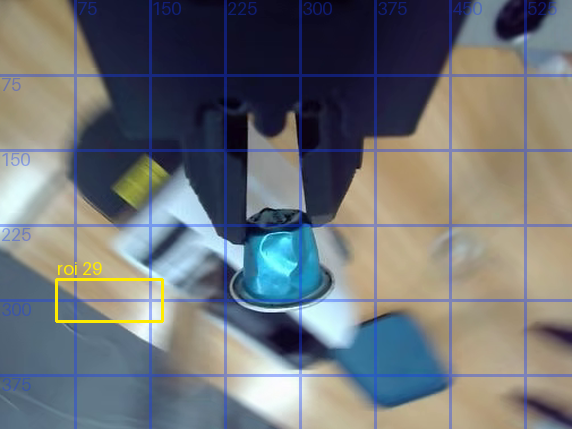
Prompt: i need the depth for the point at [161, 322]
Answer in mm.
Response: 584 millimeters

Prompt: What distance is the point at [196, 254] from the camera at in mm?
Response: 233 millimeters

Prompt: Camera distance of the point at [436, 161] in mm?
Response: 429 millimeters

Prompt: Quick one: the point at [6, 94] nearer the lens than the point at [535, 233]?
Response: yes

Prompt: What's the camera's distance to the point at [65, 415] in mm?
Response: 2083 millimeters

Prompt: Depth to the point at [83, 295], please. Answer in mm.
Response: 553 millimeters

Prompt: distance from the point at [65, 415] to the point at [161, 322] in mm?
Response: 2218 millimeters

